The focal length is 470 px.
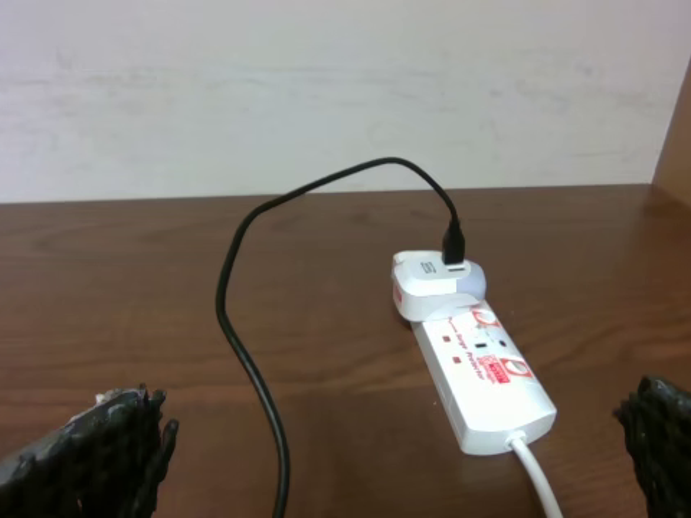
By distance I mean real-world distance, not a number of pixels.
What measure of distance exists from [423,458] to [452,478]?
0.020m

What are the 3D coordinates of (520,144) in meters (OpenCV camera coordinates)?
(0.238, -0.155, 0.615)

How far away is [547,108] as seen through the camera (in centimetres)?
59.3

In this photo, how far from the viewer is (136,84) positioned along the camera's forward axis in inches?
20.90

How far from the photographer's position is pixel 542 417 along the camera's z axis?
0.274 m

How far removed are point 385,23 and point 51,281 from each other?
0.432m

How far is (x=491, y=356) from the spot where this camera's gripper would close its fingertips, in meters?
0.243

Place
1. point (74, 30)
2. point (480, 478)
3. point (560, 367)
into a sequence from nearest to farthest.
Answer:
1. point (480, 478)
2. point (560, 367)
3. point (74, 30)

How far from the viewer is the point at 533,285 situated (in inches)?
17.12

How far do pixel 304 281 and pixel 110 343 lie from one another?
0.165 m

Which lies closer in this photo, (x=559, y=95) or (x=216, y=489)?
(x=216, y=489)

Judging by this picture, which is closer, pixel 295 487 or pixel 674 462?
pixel 674 462

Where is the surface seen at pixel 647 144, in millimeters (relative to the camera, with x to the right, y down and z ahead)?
(434, -165, 634)

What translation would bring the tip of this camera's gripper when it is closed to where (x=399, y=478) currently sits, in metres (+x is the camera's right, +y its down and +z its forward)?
(0.024, 0.092, 0.172)

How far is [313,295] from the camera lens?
42.3 cm

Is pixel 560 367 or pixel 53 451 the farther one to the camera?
pixel 560 367

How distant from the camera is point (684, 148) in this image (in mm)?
603

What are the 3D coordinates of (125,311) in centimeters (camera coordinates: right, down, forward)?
(-18.3, 4.4, 40.7)

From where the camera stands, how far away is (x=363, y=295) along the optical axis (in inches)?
16.62

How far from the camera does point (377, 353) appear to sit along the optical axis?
1.174ft

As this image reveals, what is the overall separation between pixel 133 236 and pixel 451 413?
0.391 meters

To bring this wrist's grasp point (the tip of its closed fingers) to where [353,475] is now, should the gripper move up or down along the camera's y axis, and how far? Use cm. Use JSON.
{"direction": "down", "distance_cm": 9.1}

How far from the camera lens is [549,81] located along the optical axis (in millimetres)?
575

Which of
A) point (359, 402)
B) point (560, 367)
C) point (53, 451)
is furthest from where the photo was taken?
point (560, 367)

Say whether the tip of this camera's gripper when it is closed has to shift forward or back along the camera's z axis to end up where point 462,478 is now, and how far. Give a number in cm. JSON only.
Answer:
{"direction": "forward", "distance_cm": 17.1}

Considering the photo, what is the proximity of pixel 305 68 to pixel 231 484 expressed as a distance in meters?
0.441

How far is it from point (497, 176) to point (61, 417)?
1.814 feet
